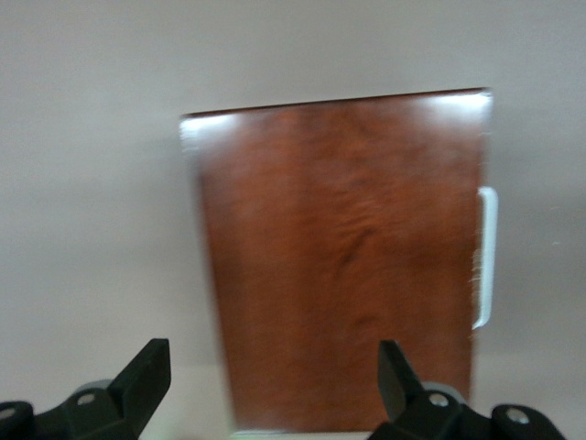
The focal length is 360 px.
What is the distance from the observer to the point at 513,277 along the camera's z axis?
0.55 metres

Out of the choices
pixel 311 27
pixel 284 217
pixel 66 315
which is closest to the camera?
pixel 284 217

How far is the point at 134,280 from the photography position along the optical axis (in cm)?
58.6

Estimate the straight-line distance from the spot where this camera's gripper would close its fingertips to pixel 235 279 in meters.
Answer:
0.19

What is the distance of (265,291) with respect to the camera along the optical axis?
34.6cm

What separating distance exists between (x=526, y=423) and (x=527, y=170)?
512 mm

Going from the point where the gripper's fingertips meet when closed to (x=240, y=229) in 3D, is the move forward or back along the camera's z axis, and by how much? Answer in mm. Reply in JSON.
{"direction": "forward", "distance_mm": 168}

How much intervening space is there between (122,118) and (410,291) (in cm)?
46.6

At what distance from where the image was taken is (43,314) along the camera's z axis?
61.3 cm

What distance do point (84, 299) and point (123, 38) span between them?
419mm

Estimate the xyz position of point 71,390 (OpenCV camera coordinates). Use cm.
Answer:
(-41.4, 30.7, 65.0)

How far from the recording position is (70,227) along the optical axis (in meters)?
0.57

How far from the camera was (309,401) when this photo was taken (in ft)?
1.23

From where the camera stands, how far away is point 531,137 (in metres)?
0.49

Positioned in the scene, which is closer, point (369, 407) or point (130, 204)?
point (369, 407)

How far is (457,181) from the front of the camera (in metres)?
0.31

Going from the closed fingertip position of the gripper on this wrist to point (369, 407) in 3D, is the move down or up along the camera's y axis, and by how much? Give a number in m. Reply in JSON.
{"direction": "down", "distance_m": 0.132}

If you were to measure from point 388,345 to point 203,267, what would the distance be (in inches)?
18.49

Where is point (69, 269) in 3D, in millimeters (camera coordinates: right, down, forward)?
(-379, 77, 589)

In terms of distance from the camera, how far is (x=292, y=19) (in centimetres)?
47.5

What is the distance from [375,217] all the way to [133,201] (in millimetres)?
402

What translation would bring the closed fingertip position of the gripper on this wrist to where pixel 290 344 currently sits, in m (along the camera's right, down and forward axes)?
(0.005, 0.059, 0.194)

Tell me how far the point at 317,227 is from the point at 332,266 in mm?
40

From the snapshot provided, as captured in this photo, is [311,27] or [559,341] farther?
[559,341]

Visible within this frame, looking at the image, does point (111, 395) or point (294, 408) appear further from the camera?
point (294, 408)

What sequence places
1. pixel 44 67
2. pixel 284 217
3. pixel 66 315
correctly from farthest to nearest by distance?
pixel 66 315 → pixel 44 67 → pixel 284 217

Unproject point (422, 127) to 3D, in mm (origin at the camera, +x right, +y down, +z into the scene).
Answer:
(107, -81, 299)
